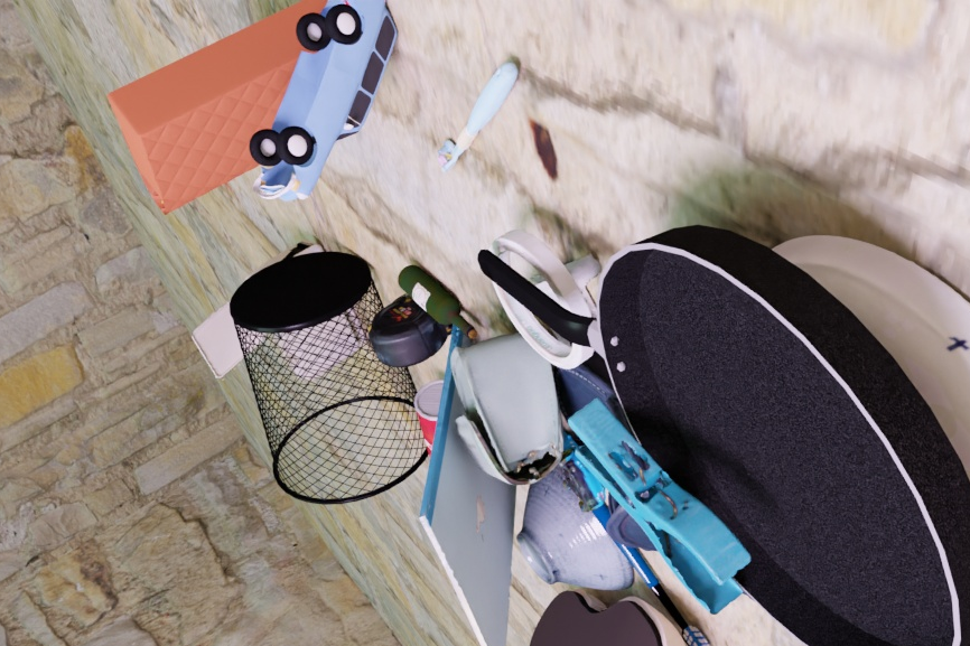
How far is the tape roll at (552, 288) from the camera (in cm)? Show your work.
Edge pixels: (496, 239), (586, 361)
Actual size parallel to the image plane ≈ 9.4 cm
Size in pixels = √((586 − 496)² + (361 − 239)²) = 152 px
Focal length ≈ 1030 px
Depth = focal length × actual size ÷ size in pixels = 1030 × 9.4 ÷ 152 = 63.7 cm
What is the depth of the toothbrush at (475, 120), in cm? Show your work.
Edge pixels: (518, 60), (441, 168)
Actual size parallel to the image plane ≈ 8.2 cm
Size in pixels = √((518 − 441)² + (168 − 60)²) = 133 px
Depth = focal length × actual size ÷ size in pixels = 1030 × 8.2 ÷ 133 = 63.5 cm
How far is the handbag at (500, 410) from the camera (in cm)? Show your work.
Edge pixels: (507, 335), (507, 483)
Actual size parallel to the image plane ≈ 10.7 cm
Size in pixels = 483 − 335 = 148 px
Depth = focal length × actual size ÷ size in pixels = 1030 × 10.7 ÷ 148 = 74.5 cm
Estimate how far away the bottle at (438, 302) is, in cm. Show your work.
Edge pixels: (400, 272), (477, 337)
Actual size parallel to the image plane ≈ 8.6 cm
Size in pixels = √((477 − 400)² + (337 − 272)²) = 101 px
Depth = focal length × actual size ÷ size in pixels = 1030 × 8.6 ÷ 101 = 87.7 cm
